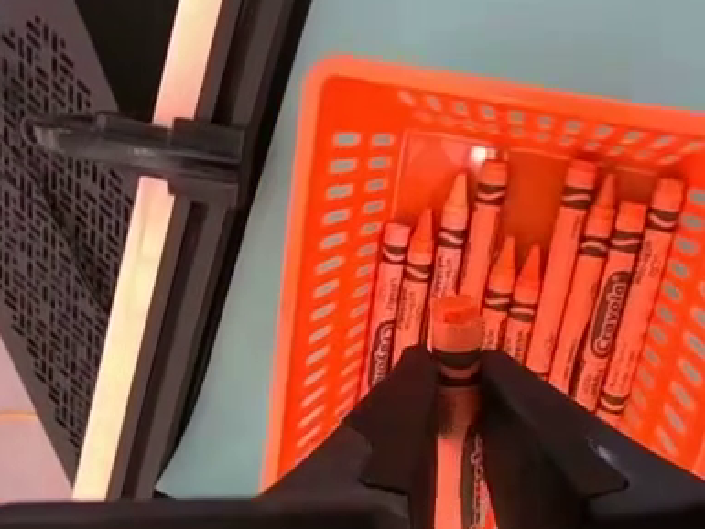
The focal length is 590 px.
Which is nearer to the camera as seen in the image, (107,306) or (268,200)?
(268,200)

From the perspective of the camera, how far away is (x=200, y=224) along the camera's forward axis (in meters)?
0.203

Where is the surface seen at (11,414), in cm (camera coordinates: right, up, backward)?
(-76.7, -34.1, -139.4)

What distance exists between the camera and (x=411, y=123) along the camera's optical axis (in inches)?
7.16

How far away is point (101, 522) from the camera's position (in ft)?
0.120

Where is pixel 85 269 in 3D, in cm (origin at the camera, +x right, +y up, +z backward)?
(-24.2, -0.5, -56.0)

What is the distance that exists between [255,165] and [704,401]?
147mm

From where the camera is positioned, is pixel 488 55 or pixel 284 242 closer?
pixel 488 55

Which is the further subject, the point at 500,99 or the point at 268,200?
the point at 268,200

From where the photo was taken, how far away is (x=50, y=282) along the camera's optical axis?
578 millimetres

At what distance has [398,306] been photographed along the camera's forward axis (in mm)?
198

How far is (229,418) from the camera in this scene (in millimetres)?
233

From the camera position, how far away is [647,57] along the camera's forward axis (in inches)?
6.05

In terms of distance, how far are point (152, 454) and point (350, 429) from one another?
185 mm

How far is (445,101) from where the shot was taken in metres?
0.138

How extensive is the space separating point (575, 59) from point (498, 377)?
0.357ft

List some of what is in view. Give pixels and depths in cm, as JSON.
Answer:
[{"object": "orange crayon", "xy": [456, 334], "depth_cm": 9.6}]

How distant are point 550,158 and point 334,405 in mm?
104
